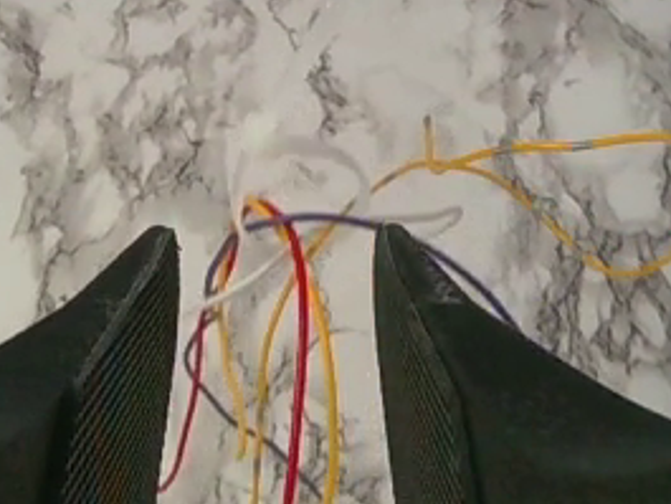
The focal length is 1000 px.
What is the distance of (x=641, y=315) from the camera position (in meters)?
0.399

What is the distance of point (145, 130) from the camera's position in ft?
1.614

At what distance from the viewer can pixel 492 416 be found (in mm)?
83

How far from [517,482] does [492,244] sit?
1.204ft

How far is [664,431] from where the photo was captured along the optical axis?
0.079 m

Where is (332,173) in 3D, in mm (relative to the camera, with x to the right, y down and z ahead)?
(-1, -37, 461)

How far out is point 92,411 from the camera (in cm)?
8.7

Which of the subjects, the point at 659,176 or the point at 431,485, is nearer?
the point at 431,485

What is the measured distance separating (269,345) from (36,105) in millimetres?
203

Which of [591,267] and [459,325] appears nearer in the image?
[459,325]

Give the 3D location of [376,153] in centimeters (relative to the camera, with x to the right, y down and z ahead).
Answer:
(1.9, -4.7, 46.8)

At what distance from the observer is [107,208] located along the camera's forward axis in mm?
459

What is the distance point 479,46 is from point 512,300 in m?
0.162

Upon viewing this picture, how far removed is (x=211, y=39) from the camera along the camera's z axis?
535 mm

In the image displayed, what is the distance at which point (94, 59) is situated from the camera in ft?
1.746

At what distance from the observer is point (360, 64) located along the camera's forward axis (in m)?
0.510

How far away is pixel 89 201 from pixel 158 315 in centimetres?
35.1

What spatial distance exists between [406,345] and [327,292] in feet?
0.990

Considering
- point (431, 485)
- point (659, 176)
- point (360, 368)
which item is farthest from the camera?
point (659, 176)

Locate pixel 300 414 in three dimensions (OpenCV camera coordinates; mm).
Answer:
(-14, 60, 382)

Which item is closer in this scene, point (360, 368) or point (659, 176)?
point (360, 368)

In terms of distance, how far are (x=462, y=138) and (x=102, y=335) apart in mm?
382

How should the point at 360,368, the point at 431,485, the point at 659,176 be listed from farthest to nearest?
the point at 659,176, the point at 360,368, the point at 431,485
